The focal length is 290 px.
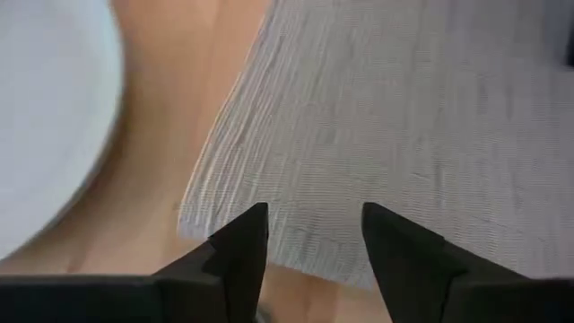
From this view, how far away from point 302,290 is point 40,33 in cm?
20.3

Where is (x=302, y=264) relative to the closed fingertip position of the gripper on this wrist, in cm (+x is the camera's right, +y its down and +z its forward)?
(-0.3, 3.1, 3.6)

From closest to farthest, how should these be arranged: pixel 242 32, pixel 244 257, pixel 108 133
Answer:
pixel 244 257, pixel 108 133, pixel 242 32

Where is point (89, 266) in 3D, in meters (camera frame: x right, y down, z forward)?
(-0.101, 0.052, 0.145)

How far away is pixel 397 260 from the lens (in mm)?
79

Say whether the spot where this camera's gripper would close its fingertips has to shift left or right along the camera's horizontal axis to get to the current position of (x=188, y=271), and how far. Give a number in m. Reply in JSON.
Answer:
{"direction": "left", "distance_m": 0.030}

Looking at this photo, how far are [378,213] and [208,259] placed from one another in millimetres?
56

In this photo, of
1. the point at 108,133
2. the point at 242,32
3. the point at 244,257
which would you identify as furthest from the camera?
the point at 242,32

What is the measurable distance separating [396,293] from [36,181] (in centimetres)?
17.6

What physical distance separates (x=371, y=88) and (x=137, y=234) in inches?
5.86

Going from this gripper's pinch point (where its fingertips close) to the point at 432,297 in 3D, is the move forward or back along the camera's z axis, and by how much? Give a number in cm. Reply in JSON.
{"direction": "back", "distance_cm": 4.6}

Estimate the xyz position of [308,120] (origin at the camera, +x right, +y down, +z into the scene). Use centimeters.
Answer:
(1.1, -2.4, 15.9)

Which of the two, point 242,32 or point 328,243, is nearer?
point 328,243

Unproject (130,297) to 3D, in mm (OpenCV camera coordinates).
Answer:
(-20, 16, 35)

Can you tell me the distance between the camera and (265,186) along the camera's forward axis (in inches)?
5.95

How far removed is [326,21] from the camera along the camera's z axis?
17.2 cm

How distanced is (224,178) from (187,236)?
3.5 cm

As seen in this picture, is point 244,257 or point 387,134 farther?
point 387,134

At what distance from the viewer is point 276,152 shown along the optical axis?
15.5cm

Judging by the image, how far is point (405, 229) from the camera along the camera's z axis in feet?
0.27

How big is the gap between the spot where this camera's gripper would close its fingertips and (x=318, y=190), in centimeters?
4.2

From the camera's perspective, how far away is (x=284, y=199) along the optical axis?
0.15m

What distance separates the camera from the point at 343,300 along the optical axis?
144mm

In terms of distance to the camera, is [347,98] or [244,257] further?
[347,98]

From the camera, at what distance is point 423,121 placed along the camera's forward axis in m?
0.16

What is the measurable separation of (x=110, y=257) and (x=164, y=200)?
3.8cm

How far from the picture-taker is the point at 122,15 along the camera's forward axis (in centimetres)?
17.5
